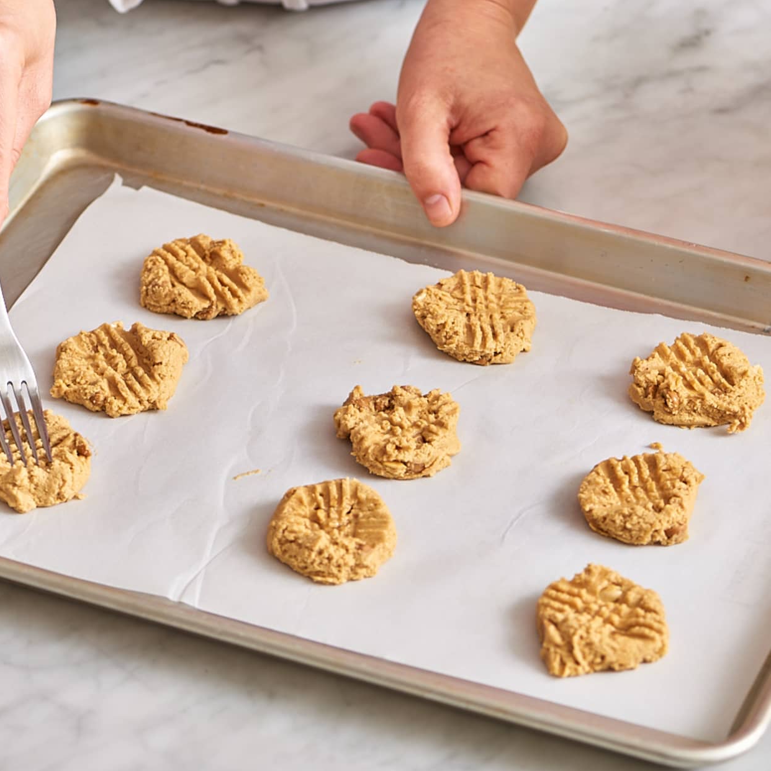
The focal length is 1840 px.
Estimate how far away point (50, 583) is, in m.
0.730
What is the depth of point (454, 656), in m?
0.721
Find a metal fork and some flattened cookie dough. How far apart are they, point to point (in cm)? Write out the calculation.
Metal fork: pixel (4, 354), depth ≈ 79.8 cm
Flattened cookie dough: pixel (119, 369), depth ≈ 82.2 cm
Gap in the image plane ≈ 4.8 cm
Depth gap = 82.2 − 79.8 = 2.4 cm
Distance = √(gap in the image plane² + depth gap²) = √(4.8² + 2.4²) = 5.4 cm
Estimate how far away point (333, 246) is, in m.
0.891
